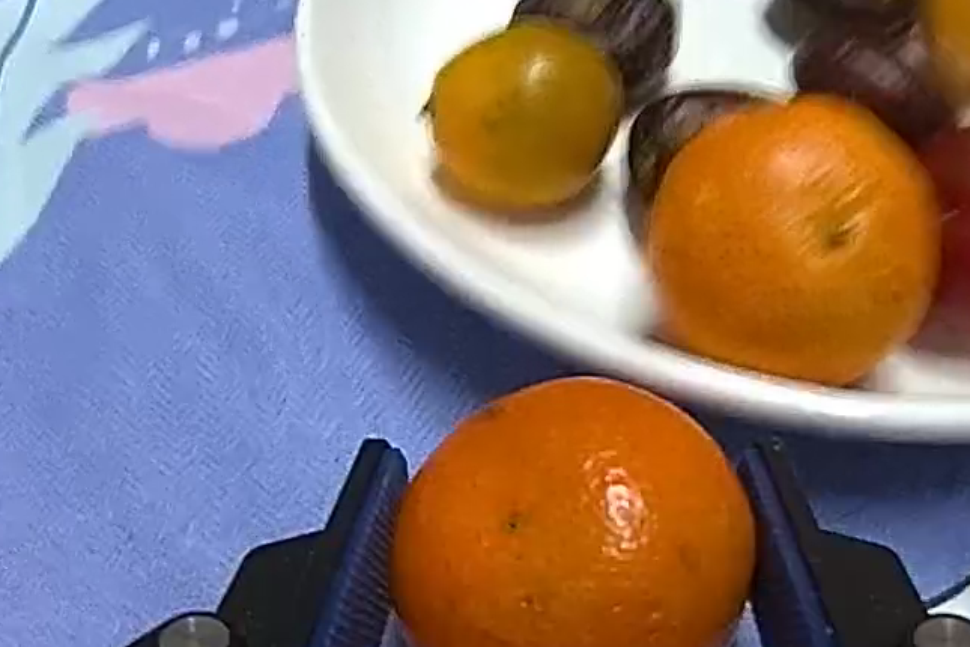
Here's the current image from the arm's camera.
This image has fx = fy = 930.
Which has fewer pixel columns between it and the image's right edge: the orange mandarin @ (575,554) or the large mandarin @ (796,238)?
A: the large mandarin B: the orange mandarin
A
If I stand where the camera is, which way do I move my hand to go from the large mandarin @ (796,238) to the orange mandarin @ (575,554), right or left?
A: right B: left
B
